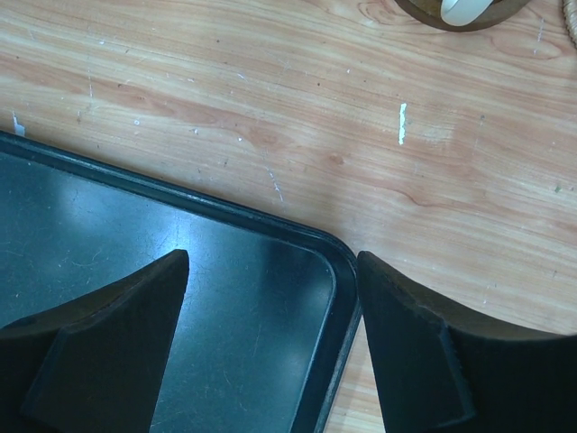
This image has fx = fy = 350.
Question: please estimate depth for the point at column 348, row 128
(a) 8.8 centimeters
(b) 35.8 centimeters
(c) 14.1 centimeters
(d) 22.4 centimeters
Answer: d

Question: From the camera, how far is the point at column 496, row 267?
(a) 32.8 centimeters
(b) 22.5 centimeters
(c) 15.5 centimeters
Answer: b

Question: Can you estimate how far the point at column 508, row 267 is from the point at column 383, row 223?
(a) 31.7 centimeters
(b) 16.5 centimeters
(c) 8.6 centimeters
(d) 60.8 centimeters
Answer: c

